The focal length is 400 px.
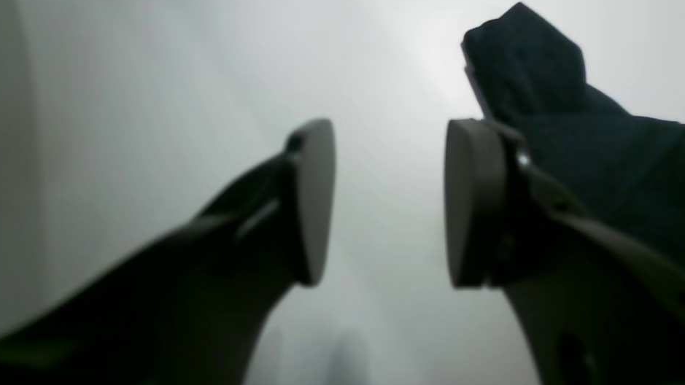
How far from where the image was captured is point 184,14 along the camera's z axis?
26.0 cm

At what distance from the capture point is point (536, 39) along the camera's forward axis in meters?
0.234

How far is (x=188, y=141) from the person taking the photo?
0.789 feet

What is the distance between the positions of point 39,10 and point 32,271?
0.165m

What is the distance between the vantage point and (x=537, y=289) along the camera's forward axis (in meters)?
0.081

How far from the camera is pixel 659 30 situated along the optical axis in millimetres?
229

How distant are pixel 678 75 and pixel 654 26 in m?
0.037

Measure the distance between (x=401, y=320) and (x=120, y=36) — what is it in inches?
9.47

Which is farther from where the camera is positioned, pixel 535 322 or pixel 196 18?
pixel 196 18

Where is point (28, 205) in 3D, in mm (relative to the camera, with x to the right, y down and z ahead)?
(-171, 6, 242)

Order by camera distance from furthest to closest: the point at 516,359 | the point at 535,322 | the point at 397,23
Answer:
1. the point at 397,23
2. the point at 516,359
3. the point at 535,322

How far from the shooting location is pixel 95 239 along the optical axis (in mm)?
234

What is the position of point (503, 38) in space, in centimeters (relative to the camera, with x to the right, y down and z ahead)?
(10.3, -9.8, 23.6)

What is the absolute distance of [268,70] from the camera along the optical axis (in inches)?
9.68

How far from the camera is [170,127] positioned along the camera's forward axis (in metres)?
0.243

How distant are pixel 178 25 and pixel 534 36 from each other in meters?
0.226

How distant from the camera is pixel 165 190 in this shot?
236 mm

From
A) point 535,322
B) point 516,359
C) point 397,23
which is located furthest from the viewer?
point 397,23

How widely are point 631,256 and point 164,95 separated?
0.252 metres

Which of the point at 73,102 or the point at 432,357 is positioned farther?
the point at 73,102

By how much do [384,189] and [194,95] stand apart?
0.127 m

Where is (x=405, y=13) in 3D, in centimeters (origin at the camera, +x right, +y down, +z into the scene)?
(4.1, -11.6, 24.7)

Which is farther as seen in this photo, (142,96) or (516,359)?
(142,96)
